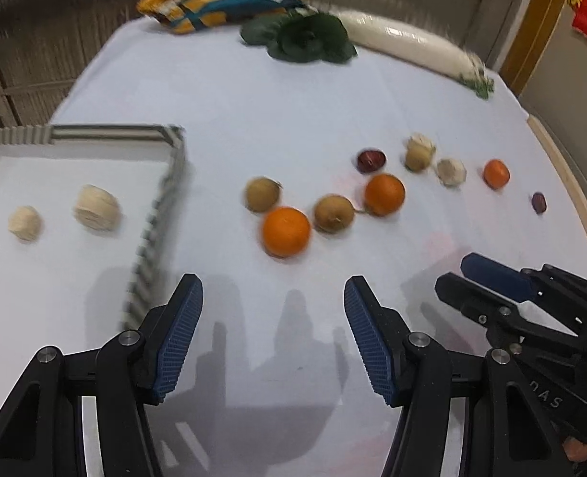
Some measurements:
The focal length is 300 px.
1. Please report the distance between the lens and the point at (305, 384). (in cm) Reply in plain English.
From the lens, the point at (305, 384) is about 15.2 centimeters away.
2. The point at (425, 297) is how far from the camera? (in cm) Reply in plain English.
The distance from the camera to the point at (425, 297) is 19.5 centimeters.
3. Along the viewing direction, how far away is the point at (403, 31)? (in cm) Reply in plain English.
From where the picture was taken, the point at (403, 31) is about 39.2 centimeters away.
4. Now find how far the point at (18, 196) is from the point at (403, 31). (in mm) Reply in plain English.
The actual distance between the point at (403, 31) and the point at (18, 196) is close to 581 millimeters.
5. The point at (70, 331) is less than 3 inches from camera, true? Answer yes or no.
No
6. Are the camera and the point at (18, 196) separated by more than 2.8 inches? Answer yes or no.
Yes
